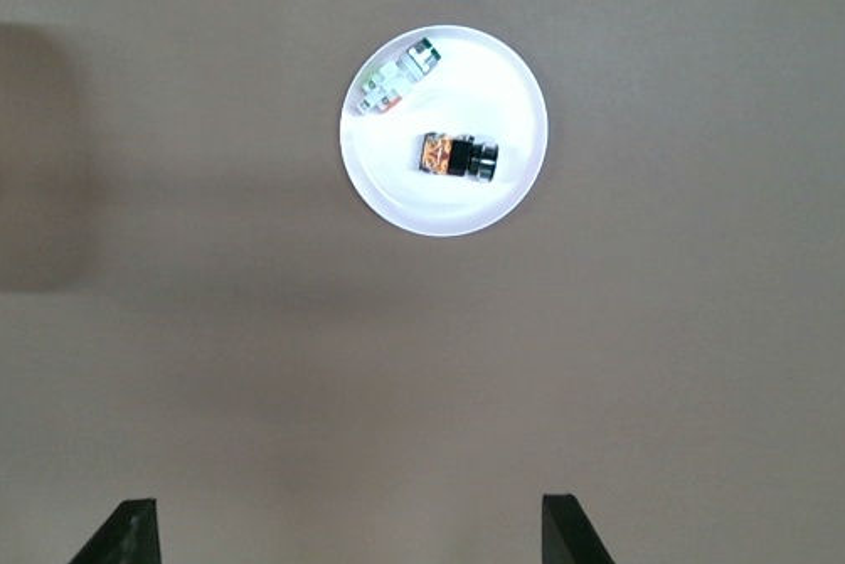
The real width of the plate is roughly 18.5 cm.
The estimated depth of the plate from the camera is 57.9 cm.
